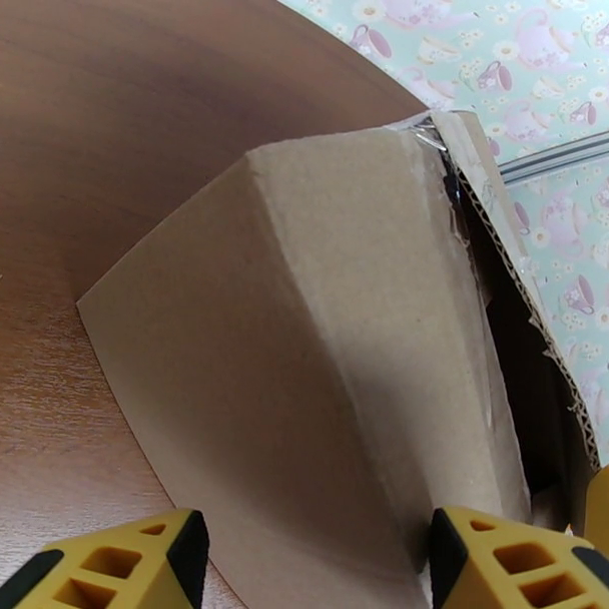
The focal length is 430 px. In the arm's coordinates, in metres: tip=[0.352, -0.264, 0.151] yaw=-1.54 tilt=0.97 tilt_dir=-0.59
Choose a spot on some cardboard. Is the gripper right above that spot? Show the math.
Cardboard: pixel (291, 339)
Where the gripper would land: (141, 462)
Offset right in the image ≈ -0.015 m (measured parallel to the ground, though from here the point appears right of the landing spot)
Offset up in the image ≈ 0.041 m
Image right, in the arm's axes = (cos(yaw), sin(yaw)) = (cos(-1.54), sin(-1.54)) = (0.031, -1.000)
Image up, in the arm's axes = (-sin(yaw), cos(yaw)) = (1.000, 0.031)
Move = offset right × image right + offset up × image up = -0.015 × (0.031, -1.000) + 0.041 × (1.000, 0.031) = (0.041, 0.016) m
Target = tip + move = (0.352, -0.264) + (0.041, 0.016) = (0.393, -0.248) m
Distance to move = √(0.041² + 0.016²) = 0.044 m
Lined up (within 0.02 m)? 0.044 ≥ 0.02, so no
